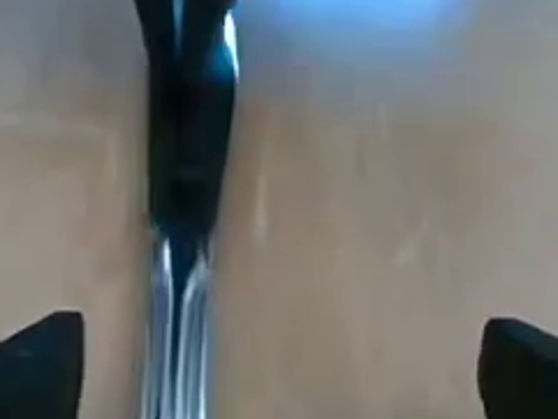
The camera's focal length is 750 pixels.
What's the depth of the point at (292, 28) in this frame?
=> Around 20.2 centimetres.
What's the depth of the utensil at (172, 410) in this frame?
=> Around 11.9 centimetres.
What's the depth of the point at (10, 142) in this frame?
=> Around 16.8 centimetres.
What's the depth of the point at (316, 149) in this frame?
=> Around 16.9 centimetres.
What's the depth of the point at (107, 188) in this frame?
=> Around 15.8 centimetres.
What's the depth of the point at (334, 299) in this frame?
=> Around 14.0 centimetres.
